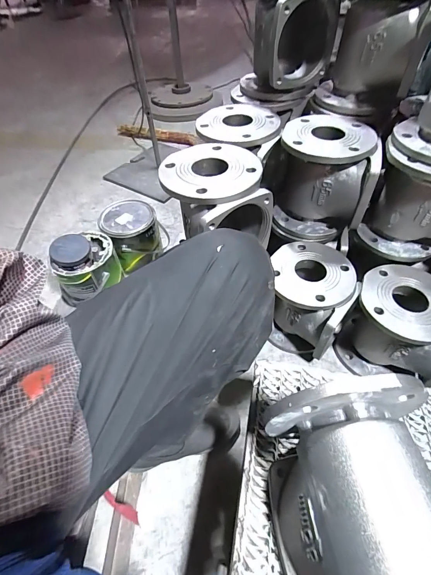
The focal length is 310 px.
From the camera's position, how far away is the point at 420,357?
1.887 ft

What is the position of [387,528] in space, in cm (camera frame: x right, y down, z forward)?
(13.8, 19.4, 24.6)

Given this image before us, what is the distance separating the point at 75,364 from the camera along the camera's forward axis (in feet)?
0.847

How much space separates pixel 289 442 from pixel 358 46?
2.318 ft

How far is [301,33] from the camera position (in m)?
0.603

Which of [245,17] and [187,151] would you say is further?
[245,17]

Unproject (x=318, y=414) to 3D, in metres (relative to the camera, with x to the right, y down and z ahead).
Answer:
(0.110, 0.137, 0.328)

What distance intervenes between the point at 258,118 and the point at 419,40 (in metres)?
0.285

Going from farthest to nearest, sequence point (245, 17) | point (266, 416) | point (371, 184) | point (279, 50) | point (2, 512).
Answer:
point (245, 17)
point (279, 50)
point (371, 184)
point (266, 416)
point (2, 512)

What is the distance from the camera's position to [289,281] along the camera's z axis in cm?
62.1

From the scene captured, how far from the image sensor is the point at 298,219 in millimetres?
705

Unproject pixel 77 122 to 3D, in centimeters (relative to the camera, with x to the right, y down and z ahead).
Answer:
(-69.5, -82.7, 153.4)

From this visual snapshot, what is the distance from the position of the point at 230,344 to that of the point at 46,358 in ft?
0.600

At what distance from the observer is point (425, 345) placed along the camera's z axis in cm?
55.1

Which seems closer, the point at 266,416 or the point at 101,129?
the point at 266,416

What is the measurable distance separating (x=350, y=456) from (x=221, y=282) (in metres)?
0.204

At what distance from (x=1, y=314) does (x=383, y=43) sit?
2.361 ft

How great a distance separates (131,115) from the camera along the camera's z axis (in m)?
1.512

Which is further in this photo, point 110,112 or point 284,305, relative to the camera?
point 110,112

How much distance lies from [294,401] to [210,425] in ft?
1.126

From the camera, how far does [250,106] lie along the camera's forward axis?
2.258 feet

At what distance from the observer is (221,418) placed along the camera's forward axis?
0.606m

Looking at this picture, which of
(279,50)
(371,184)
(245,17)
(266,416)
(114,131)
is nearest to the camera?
(266,416)
